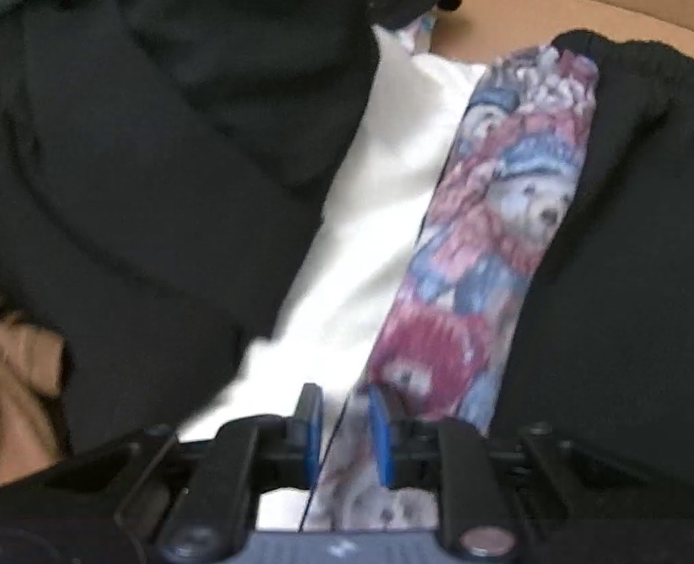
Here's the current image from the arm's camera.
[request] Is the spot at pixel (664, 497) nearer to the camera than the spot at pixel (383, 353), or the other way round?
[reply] The spot at pixel (664, 497)
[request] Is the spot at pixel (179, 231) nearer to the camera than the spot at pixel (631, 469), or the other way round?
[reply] The spot at pixel (631, 469)
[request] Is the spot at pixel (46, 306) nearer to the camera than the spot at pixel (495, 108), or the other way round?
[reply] The spot at pixel (46, 306)
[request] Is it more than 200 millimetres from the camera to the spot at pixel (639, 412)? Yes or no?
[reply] No
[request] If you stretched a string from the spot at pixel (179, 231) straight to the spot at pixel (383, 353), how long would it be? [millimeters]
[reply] 75 millimetres
